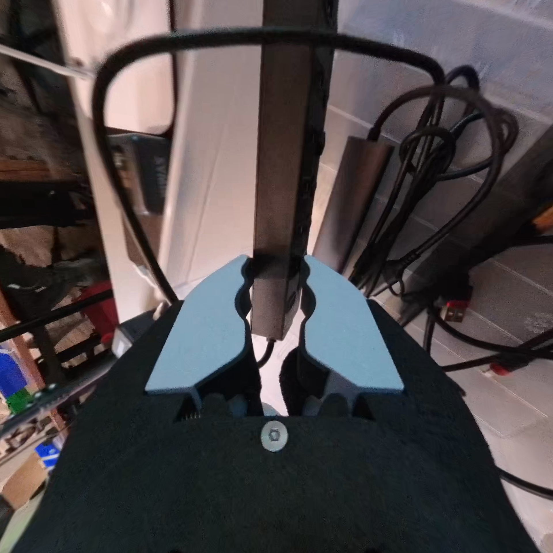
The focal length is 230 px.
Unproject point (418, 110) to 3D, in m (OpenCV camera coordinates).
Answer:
(0.088, -0.103, 0.144)

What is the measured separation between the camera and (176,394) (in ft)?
0.20

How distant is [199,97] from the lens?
197 millimetres

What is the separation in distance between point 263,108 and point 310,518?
12.8 cm

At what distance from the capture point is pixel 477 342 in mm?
162

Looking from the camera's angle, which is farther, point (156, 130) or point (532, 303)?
point (156, 130)

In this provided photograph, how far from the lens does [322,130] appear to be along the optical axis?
0.387 ft

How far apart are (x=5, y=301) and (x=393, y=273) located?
5.823 ft

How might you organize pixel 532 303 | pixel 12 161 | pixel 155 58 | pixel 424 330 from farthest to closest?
pixel 12 161 → pixel 155 58 → pixel 424 330 → pixel 532 303

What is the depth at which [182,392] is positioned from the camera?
0.06 meters

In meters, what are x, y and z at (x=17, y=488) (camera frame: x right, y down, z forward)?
(-1.800, 1.474, 1.612)

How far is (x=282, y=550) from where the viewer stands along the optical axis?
0.119ft

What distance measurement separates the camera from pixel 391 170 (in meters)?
0.16

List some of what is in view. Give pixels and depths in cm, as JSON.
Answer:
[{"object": "red-tipped plug", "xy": [456, 311], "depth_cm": 16.5}, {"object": "long dark grey USB hub", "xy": [284, 149], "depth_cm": 10.2}]

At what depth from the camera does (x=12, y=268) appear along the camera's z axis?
1.15 metres

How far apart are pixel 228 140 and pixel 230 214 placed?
6.7cm

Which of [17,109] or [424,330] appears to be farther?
[17,109]

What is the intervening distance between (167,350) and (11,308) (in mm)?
1792
